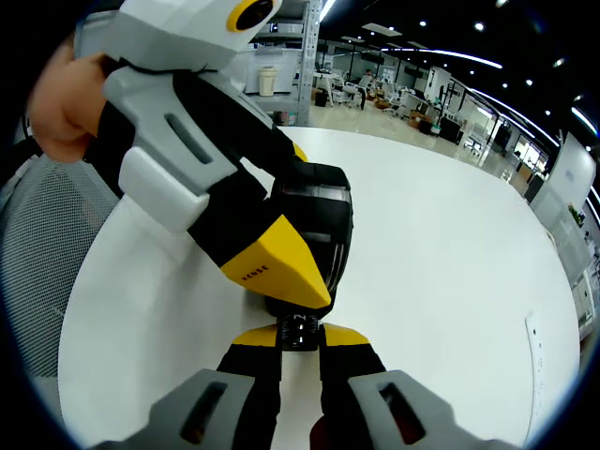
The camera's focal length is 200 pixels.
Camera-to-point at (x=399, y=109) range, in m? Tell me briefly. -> About 3.689 m.
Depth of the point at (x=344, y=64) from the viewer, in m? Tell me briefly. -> Depth: 3.884 m.
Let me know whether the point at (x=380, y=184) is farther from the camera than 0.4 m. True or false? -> false
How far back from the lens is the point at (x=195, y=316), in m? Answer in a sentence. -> I'd estimate 0.123 m.
